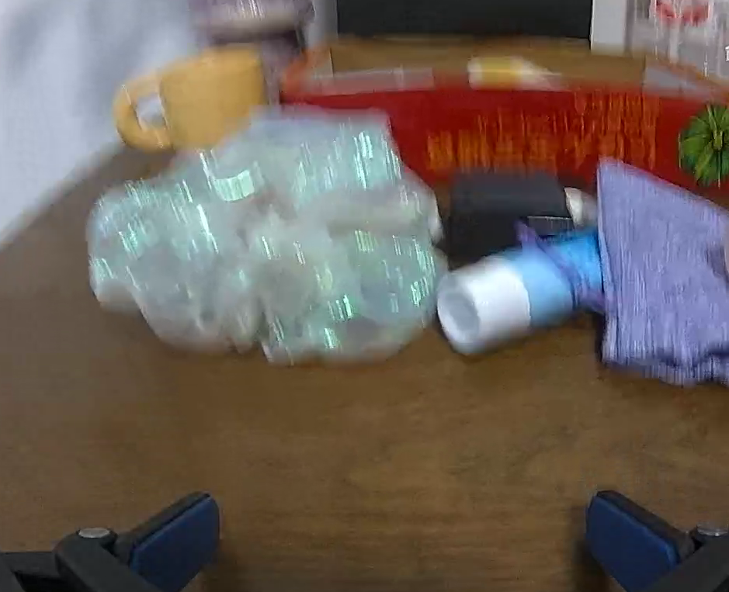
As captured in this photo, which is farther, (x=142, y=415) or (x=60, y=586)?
(x=142, y=415)

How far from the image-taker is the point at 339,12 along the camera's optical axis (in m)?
0.535

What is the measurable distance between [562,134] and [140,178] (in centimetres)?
33.1

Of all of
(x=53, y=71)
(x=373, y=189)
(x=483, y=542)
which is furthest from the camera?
(x=53, y=71)

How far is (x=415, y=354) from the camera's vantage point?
22.2cm

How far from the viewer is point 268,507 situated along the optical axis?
0.538ft

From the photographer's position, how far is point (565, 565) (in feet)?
0.450

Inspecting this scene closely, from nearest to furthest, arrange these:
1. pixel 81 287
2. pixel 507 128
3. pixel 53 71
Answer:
pixel 81 287
pixel 507 128
pixel 53 71

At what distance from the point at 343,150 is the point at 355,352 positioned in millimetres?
91

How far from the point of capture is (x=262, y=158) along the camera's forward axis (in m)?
0.247

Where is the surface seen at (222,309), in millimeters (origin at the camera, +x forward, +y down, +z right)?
(209, 5, -52)

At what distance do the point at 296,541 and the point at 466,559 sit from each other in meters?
0.048

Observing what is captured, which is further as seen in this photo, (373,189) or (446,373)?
(373,189)

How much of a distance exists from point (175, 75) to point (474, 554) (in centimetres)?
44.8

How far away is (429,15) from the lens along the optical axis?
1.742 ft

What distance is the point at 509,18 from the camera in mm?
524

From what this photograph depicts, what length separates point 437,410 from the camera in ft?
0.641

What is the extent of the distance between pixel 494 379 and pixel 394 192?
87 mm

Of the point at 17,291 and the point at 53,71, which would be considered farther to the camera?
the point at 53,71

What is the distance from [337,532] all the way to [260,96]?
42.7 cm

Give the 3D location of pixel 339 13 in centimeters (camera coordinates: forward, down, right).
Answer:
(53.6, -28.5, -2.9)

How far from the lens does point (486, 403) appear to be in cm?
19.6

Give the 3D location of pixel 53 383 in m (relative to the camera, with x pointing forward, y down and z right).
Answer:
(0.226, 0.035, -0.136)
